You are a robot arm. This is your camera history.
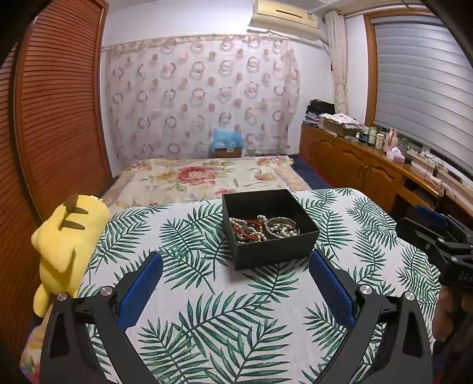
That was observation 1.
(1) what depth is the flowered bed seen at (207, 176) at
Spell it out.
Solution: one hundred nineteen centimetres
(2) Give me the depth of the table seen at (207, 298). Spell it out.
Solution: twenty-one centimetres
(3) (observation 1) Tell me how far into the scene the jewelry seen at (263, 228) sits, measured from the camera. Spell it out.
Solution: thirty centimetres
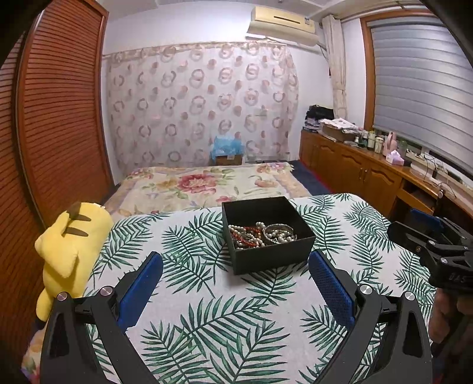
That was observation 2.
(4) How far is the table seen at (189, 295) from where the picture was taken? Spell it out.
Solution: twenty-three centimetres
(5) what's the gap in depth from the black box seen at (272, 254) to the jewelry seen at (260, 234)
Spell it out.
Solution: six centimetres
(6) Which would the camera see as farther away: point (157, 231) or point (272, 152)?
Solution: point (272, 152)
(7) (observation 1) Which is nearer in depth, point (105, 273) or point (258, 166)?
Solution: point (105, 273)
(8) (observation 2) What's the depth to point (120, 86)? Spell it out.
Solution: one hundred forty-five centimetres
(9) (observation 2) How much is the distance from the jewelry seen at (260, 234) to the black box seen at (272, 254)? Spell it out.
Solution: six centimetres
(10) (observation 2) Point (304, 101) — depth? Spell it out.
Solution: one hundred ninety-seven centimetres
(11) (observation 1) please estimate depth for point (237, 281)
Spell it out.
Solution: twenty-four centimetres
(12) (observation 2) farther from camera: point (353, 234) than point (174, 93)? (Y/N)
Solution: N
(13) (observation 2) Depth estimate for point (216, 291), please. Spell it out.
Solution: twenty-three centimetres
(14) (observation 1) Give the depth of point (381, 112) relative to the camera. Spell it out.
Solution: one hundred thirty centimetres
